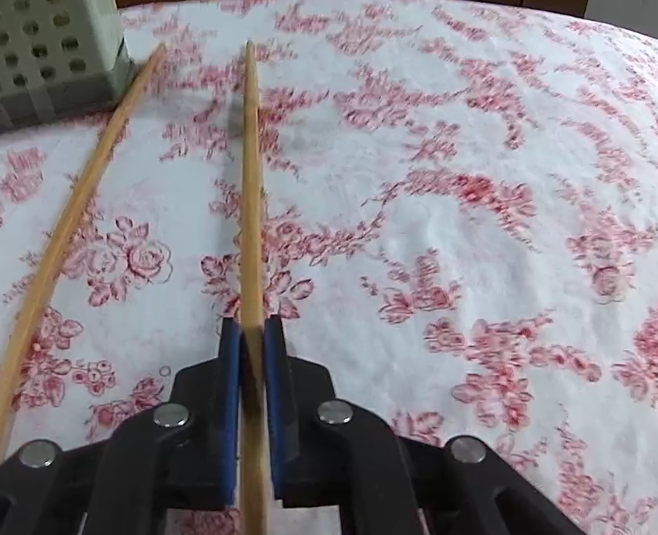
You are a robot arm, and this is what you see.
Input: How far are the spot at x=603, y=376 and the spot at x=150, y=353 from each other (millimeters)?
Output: 163 mm
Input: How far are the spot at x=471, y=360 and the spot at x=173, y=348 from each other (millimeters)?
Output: 99 mm
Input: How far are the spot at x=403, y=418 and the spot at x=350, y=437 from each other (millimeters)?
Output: 59 mm
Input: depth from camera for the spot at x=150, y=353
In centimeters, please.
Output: 13.0 cm
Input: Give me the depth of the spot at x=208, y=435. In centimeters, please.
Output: 7.3 cm
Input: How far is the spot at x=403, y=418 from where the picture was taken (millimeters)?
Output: 126 mm
